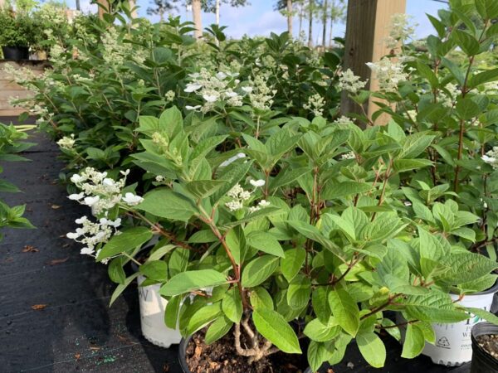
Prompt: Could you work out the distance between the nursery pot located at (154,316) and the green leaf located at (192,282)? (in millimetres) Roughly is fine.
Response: Approximately 684 mm

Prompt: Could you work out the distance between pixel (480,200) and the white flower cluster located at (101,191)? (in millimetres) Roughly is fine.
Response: Approximately 914 mm

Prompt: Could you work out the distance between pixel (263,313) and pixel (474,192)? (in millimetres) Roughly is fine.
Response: Approximately 708 mm

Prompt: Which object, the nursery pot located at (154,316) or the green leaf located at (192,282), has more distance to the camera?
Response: The nursery pot

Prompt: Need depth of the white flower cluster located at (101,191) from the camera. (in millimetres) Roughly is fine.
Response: Approximately 1017 mm

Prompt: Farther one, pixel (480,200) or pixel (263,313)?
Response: Pixel (480,200)

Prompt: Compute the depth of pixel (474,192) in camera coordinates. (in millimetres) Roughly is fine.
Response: Approximately 1383 mm

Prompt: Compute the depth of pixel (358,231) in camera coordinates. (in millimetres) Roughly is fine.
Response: Approximately 932 mm

